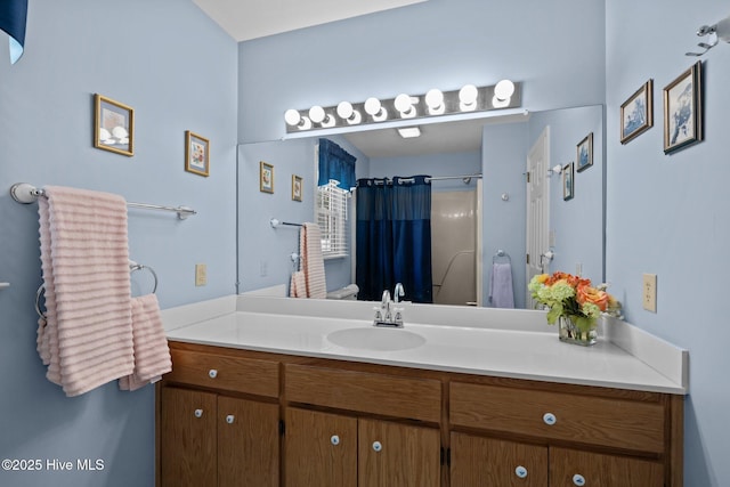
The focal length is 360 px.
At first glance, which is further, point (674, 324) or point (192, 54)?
point (192, 54)

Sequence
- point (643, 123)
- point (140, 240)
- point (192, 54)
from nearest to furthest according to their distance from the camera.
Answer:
point (643, 123), point (140, 240), point (192, 54)

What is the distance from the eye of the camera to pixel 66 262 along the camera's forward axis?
1.13m

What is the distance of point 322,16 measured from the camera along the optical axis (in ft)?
6.21

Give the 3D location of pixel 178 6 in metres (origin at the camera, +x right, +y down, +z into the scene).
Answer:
(-0.89, -1.13, 1.70)

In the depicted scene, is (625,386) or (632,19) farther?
(632,19)

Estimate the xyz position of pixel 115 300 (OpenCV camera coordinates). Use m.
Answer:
(-0.90, 0.21, 1.28)

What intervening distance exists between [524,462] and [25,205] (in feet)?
5.81

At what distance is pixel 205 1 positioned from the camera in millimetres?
1770

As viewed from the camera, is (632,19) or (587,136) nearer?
(632,19)

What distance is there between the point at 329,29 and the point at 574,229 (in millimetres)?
1618

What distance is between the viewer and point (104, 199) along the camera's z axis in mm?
1271

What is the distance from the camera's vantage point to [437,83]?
1771mm

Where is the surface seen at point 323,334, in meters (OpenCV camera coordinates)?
(-0.18, 0.40, 1.58)

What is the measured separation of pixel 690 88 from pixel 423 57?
1.15 meters

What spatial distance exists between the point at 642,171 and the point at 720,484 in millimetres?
891

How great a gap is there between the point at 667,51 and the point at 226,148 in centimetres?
195

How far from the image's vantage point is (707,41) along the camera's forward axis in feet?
3.03

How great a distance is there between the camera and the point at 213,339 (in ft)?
4.88

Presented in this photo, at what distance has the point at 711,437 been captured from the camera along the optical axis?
874 mm

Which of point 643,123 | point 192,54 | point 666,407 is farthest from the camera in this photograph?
point 192,54

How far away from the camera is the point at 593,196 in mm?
1505

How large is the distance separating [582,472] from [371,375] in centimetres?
68
